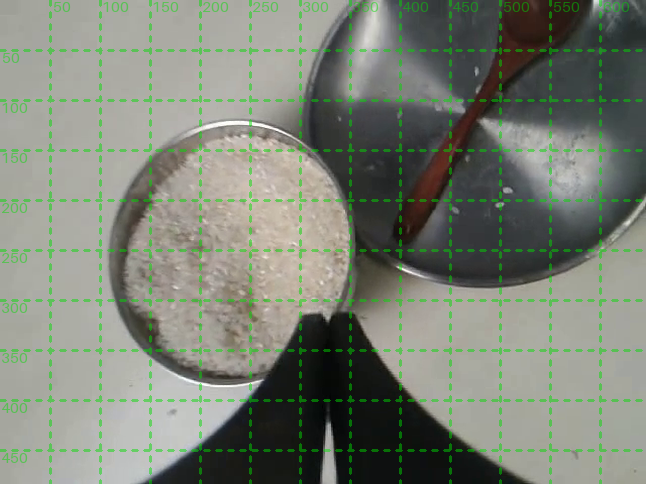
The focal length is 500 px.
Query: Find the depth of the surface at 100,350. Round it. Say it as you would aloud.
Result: Thirty-four centimetres
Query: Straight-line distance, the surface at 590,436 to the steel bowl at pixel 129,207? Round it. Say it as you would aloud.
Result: Twenty-seven centimetres
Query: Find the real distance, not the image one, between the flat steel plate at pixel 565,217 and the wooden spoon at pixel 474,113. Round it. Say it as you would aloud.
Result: Eight centimetres
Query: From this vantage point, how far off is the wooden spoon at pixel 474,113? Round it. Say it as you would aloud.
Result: Twenty-nine centimetres
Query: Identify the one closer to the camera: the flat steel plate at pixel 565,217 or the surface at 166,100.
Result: The flat steel plate at pixel 565,217
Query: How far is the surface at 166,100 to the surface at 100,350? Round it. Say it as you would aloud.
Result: Eighteen centimetres
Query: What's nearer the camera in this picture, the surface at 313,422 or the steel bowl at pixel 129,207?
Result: The surface at 313,422
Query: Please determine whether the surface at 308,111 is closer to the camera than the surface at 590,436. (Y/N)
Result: N
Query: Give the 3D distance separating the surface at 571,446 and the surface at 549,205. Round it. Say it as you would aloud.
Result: Twelve centimetres
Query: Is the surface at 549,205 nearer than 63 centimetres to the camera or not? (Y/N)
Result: Y
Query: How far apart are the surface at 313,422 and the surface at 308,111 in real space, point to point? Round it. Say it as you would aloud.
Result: Twenty-five centimetres
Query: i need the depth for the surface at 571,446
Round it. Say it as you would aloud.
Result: Twenty-six centimetres
